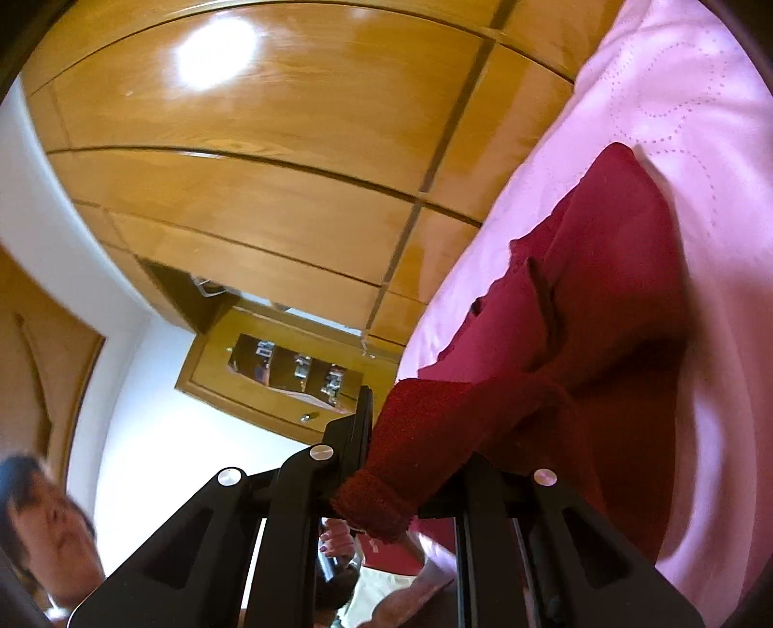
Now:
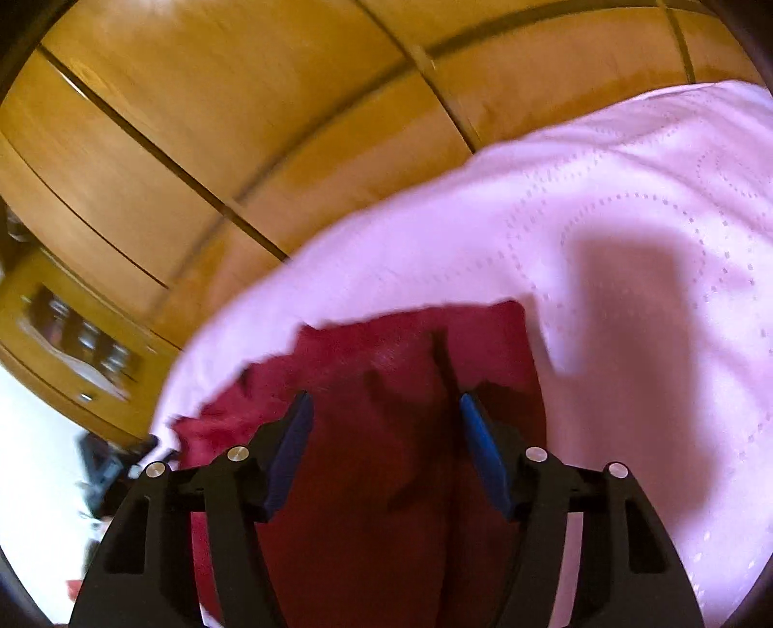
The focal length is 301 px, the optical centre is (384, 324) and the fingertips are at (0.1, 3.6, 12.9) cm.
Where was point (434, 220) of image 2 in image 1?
[570, 137]
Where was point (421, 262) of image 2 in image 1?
[575, 167]
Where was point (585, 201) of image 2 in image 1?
[641, 74]
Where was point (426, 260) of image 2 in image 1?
[578, 164]
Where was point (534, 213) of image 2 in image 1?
[620, 99]
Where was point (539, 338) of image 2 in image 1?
[651, 165]
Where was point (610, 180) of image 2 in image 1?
[645, 52]
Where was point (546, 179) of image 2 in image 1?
[615, 74]
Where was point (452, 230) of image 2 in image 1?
[583, 137]
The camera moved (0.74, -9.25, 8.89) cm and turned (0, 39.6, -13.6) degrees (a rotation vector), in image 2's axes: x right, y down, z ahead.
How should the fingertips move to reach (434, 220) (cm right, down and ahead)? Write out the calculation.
In image 1: (570, 137)
Lens distortion: too large to triangulate
Estimated depth ≈ 26.6 cm
Right of the camera ≈ 4.6 cm
Down from the camera ≈ -9.8 cm
From the fingertips = (right, down, depth) − fingertips = (4.6, -9.8, 26.6) − (0.1, 3.6, 12.9) = (4.5, -13.4, 13.7) cm
Between the fingers? no
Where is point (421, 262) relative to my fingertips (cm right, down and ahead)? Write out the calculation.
In image 1: (575, 167)
Lens distortion: too large to triangulate
Estimated depth ≈ 25.1 cm
Right of the camera = (x − centre x) × depth ÷ focal length = (421 − 384) × 25.1 ÷ 301 = 3.1 cm
Down from the camera = (y − centre y) × depth ÷ focal length = (262 − 324) × 25.1 ÷ 301 = -5.2 cm
From the fingertips = (right, down, depth) − fingertips = (3.1, -5.2, 25.1) − (0.1, 3.6, 12.9) = (3.0, -8.8, 12.2) cm
Between the fingers? no
